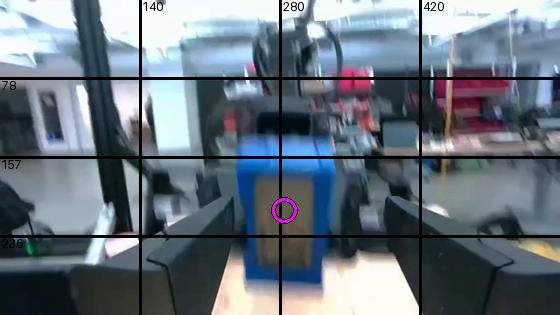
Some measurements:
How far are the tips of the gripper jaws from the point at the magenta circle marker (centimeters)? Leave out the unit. 1.0
